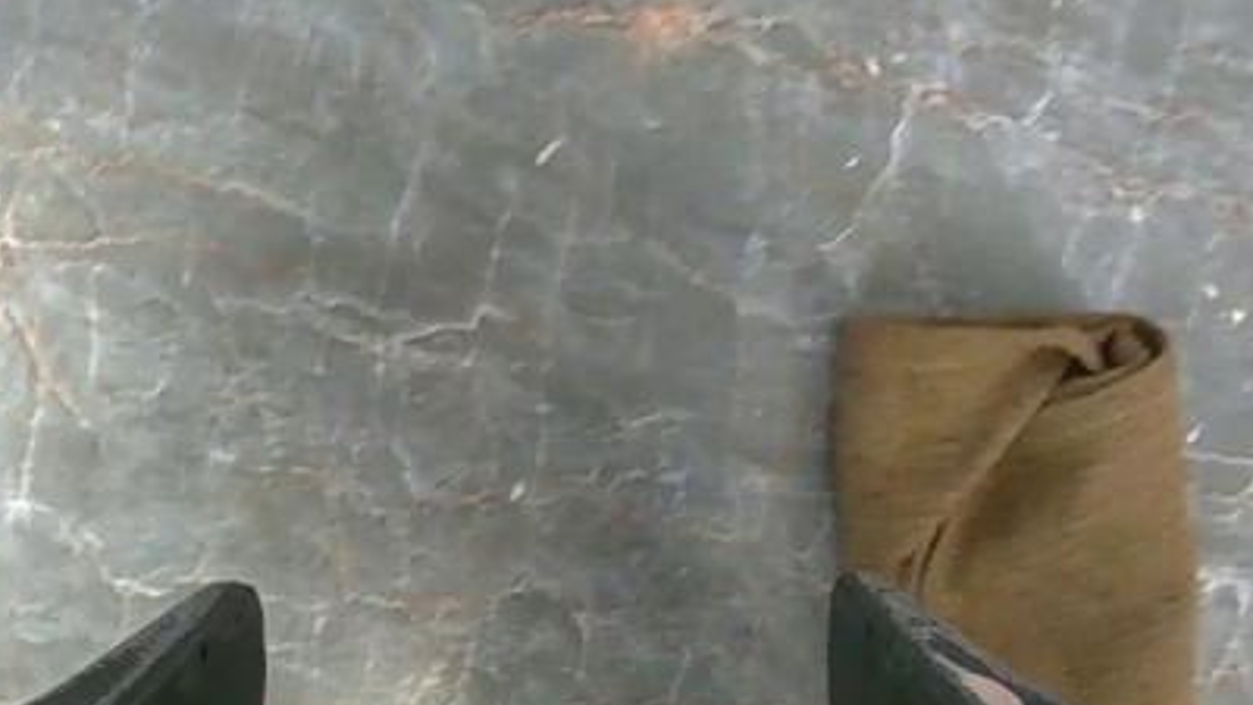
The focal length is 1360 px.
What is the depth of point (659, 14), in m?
0.288
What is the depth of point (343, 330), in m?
0.276
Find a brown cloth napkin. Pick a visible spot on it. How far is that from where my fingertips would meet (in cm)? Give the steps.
Where the fingertips would meet: pixel (539, 616), depth ≈ 14.9 cm
Brown cloth napkin: pixel (1000, 412), depth ≈ 30.0 cm
Forward = object depth − fingertip depth = 30.0 − 14.9 = 15.1 cm
Right of the fingertips ≈ 10.0 cm
Down from the fingertips ≈ -2.6 cm
Total distance = √(forward² + right² + down²) = √(15.1² + 10.0² + (-2.6)²) = 18.3 cm
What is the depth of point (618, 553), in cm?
29.9
